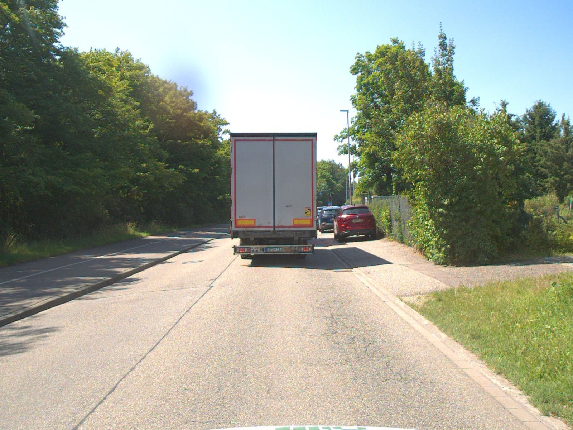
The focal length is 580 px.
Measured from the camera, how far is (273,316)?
8569 mm

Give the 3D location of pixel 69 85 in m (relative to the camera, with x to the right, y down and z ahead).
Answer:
(-10.64, -6.03, 28.37)

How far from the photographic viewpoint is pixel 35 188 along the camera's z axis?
2378 cm

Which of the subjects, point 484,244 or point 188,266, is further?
point 188,266

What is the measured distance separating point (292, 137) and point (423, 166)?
3863mm

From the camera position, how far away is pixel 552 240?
17124 millimetres

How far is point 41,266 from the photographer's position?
738 inches

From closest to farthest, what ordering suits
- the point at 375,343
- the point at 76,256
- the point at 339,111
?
the point at 375,343
the point at 76,256
the point at 339,111

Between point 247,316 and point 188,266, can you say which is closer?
point 247,316

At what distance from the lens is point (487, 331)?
6.80m

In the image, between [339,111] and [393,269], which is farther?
[339,111]

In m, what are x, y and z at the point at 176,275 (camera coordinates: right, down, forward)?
(-3.00, 1.57, 15.82)

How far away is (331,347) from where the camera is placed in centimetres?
667

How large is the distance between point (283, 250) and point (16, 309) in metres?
8.15

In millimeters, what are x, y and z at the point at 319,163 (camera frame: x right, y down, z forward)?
(942, -1399, 16569)

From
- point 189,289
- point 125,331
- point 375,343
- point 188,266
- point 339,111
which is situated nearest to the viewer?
point 375,343

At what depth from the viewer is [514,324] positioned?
713cm

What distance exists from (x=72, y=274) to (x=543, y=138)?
66529 mm

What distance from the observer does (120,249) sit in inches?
1042

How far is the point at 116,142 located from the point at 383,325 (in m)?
28.1

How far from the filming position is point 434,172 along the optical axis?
1552 centimetres

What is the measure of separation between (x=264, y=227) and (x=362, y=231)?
11.2m

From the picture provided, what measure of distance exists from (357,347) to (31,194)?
2464 cm
